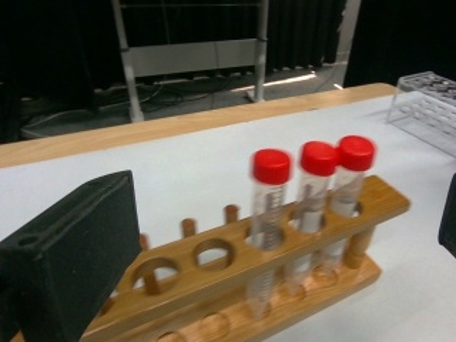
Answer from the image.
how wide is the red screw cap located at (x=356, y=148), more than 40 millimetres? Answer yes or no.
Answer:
No
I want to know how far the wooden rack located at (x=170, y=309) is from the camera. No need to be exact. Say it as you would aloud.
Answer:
One hundred forty-four millimetres
